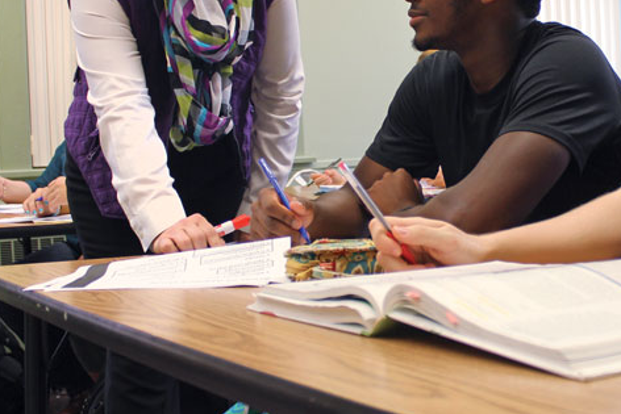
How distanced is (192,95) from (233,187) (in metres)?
0.26

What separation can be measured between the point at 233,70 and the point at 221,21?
104 mm

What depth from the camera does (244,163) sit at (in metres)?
1.90

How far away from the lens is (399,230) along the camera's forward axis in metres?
1.08

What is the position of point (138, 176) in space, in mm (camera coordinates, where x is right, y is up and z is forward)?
(-268, 49, 1548)

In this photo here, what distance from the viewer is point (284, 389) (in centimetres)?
56

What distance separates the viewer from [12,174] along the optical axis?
4.12 metres

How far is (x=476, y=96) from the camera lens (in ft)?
5.85

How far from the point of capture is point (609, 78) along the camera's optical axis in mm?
1568

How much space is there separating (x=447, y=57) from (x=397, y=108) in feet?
0.49

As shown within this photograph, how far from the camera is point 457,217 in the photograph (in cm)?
142

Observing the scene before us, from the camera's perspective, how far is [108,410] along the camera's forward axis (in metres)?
1.60

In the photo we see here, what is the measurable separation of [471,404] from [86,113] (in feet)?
4.57

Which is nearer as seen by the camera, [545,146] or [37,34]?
[545,146]

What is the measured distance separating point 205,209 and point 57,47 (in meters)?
2.59

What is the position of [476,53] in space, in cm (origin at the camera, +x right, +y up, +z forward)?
(31, 29, 175)

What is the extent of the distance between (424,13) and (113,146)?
0.62 m

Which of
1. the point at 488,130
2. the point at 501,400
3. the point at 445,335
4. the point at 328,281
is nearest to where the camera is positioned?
the point at 501,400

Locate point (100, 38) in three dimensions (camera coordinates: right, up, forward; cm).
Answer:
(-35, 29, 167)

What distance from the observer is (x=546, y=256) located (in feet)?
3.60

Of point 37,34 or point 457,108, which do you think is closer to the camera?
point 457,108

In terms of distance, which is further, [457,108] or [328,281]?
[457,108]

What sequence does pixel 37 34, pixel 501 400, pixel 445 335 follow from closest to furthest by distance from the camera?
pixel 501 400
pixel 445 335
pixel 37 34
